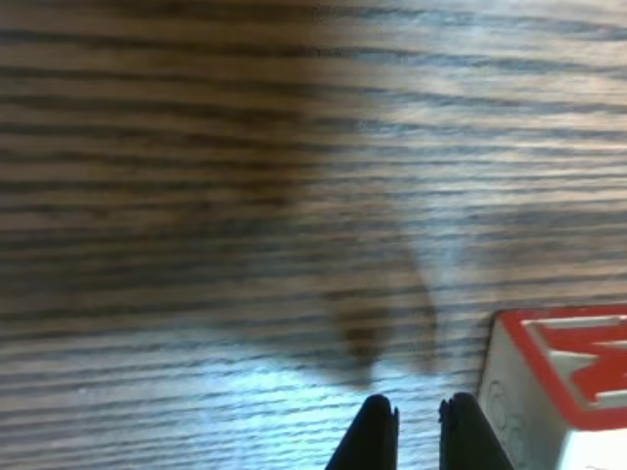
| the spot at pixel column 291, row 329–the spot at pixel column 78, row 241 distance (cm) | 3.5 |
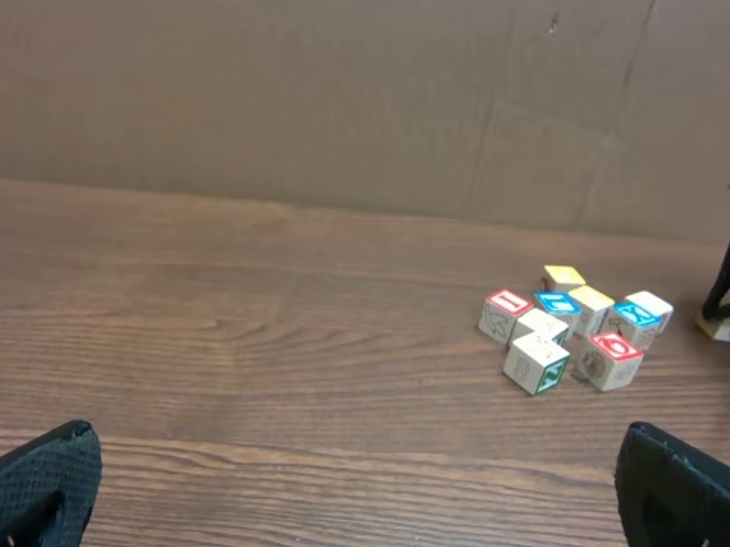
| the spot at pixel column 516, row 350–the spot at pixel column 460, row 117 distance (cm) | 31.9 |
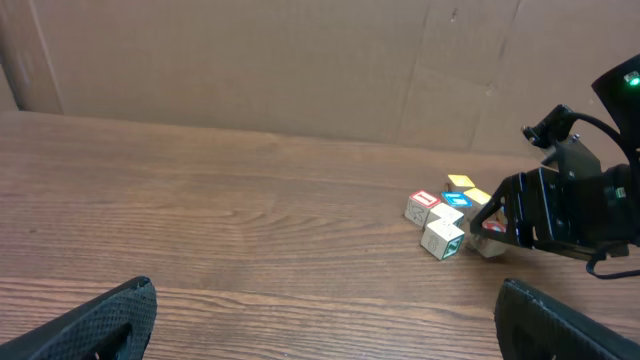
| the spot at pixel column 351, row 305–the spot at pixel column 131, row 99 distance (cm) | 56.8 |
